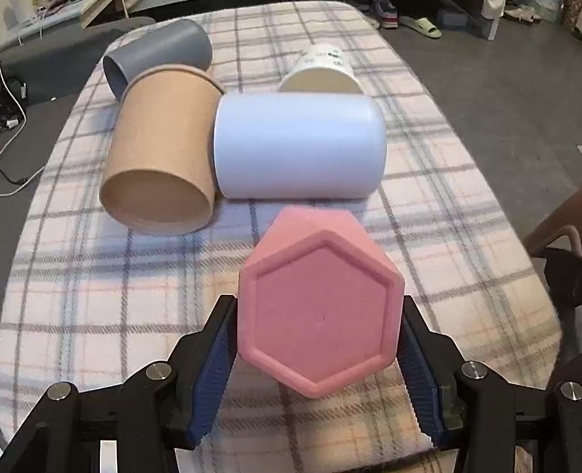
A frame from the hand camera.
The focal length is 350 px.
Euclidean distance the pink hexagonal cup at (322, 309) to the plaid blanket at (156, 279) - 154 mm
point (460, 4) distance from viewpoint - 1567 mm
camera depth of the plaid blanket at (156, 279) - 218 mm
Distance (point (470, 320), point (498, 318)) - 21 mm
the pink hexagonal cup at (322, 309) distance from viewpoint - 98 mm
